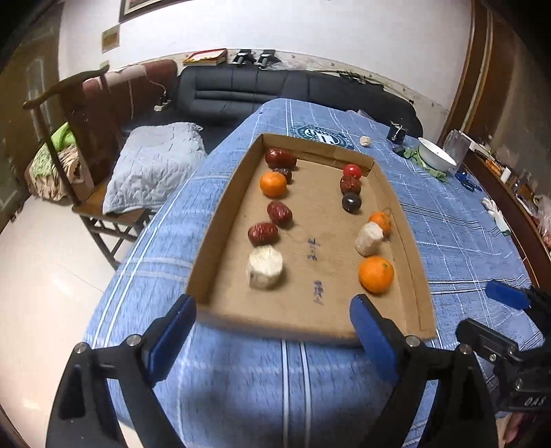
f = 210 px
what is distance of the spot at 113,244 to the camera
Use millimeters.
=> Maybe 881 millimeters.
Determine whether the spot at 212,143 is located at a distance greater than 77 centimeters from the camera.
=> yes
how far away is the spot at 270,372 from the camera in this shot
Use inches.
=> Estimated at 4.9 inches.
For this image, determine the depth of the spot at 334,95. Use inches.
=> Roughly 43.3 inches.
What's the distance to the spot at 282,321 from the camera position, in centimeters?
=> Its depth is about 15.6 centimeters.
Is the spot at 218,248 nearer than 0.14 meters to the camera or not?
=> no
